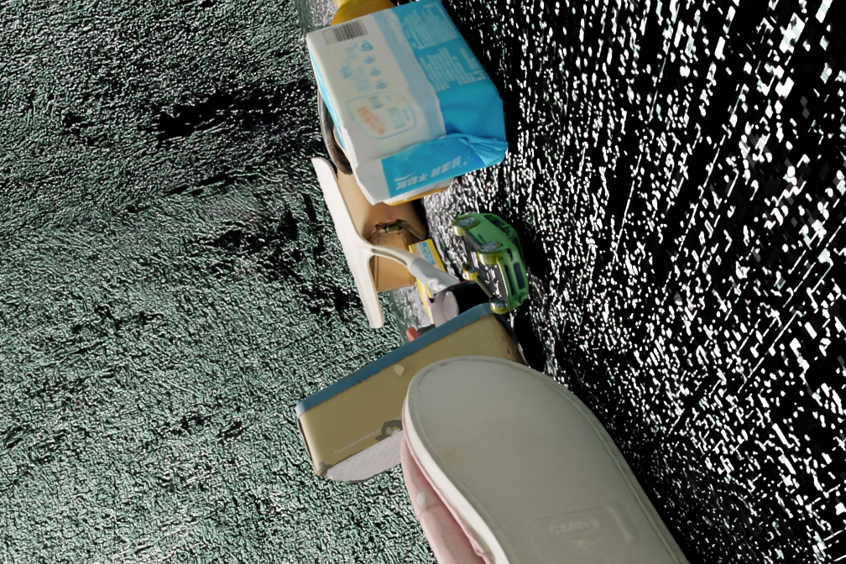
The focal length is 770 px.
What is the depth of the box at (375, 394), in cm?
57.1
